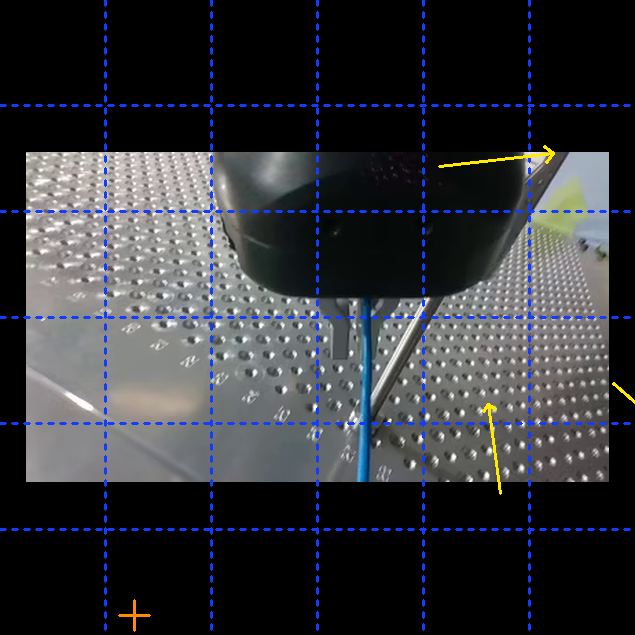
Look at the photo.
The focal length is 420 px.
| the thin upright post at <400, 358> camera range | 20.2 centimetres |
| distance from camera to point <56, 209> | 30.9 centimetres |
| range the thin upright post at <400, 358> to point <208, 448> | 10.0 centimetres |
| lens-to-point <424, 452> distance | 23.0 centimetres |
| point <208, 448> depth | 19.3 centimetres |
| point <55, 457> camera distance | 16.8 centimetres |
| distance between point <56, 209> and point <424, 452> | 30.7 centimetres |
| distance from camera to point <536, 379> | 32.3 centimetres |
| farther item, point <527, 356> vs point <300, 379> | point <527, 356> |
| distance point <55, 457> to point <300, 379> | 12.4 centimetres |
